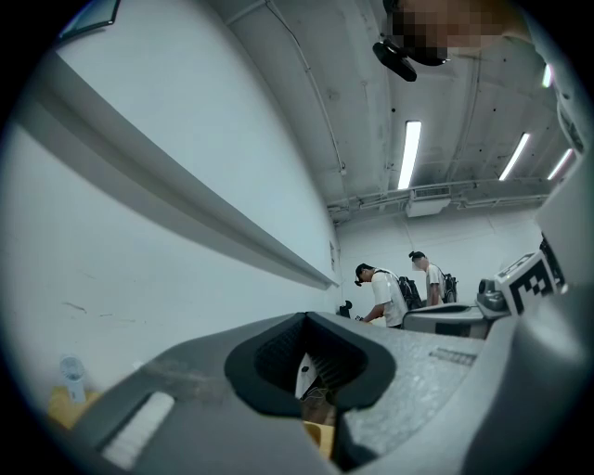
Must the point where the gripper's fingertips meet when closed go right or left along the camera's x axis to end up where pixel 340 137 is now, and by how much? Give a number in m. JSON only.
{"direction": "right", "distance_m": 0.604}

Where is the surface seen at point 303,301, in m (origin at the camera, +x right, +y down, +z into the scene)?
(0.051, 0.650, 1.454)

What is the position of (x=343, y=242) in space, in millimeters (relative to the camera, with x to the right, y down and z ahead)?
(1103, 32, 3377)

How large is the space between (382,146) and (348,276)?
262.0 cm

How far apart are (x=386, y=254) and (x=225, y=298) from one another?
324.9cm

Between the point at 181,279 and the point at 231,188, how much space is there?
413 mm

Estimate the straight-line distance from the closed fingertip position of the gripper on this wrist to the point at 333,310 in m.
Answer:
2.797

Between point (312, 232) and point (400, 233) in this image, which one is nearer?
point (312, 232)

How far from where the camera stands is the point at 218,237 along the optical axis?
0.621m

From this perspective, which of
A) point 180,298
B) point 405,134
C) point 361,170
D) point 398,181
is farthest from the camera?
point 361,170

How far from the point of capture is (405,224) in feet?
9.520

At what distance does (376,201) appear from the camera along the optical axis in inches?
110.33

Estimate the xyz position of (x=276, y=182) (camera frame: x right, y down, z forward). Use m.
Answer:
(-0.163, -0.418, 0.940)

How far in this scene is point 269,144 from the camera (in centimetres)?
92.7

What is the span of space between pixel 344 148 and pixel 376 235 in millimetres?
2097

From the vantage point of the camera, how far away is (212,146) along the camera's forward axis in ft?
1.470

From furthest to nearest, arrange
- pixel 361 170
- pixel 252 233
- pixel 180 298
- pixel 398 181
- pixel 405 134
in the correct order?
pixel 361 170
pixel 398 181
pixel 405 134
pixel 252 233
pixel 180 298

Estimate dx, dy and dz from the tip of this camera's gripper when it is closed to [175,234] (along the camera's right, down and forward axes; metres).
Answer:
(-0.473, -0.080, 0.320)

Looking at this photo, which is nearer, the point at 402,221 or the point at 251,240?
the point at 251,240

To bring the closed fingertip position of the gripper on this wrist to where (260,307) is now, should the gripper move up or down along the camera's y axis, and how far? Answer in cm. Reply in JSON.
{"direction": "down", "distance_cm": 36.0}

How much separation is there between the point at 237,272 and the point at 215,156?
558mm

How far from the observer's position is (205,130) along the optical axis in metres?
0.415

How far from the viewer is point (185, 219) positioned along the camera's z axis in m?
0.471

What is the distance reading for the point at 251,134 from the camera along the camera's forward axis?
710 millimetres

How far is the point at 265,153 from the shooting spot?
85.7 centimetres

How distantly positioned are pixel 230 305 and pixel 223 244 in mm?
305

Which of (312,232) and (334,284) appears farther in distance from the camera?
(334,284)
